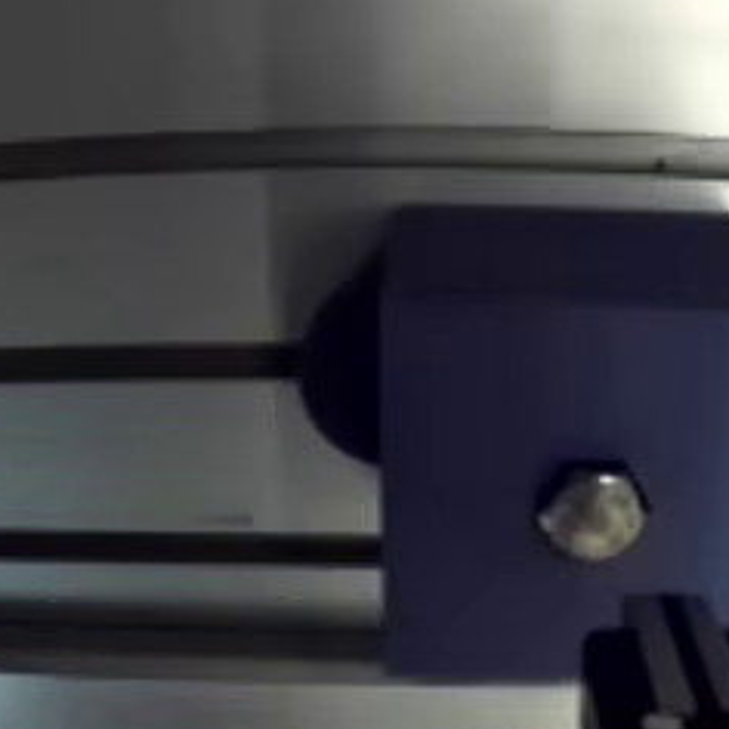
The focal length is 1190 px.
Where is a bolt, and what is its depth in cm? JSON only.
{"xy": [591, 514], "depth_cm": 20.6}
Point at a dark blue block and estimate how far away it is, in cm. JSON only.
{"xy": [597, 335], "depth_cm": 19.4}
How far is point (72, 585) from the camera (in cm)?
30.1
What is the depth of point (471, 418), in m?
0.201
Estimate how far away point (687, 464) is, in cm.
20.5
